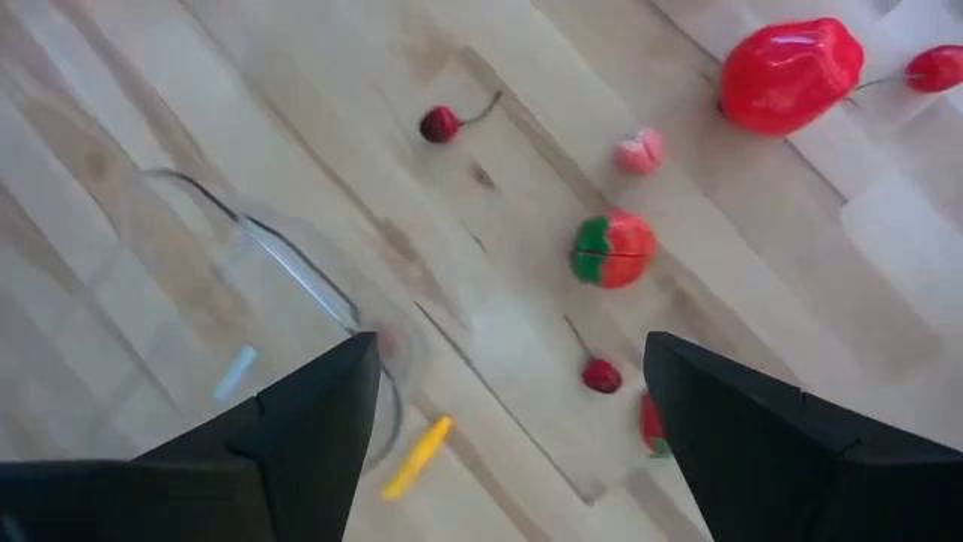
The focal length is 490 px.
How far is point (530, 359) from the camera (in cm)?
30.6
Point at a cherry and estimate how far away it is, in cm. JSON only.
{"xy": [601, 374], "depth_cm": 28.6}
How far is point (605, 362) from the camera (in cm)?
28.9
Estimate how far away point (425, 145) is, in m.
0.310
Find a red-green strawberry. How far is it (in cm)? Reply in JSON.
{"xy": [613, 249], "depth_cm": 25.7}
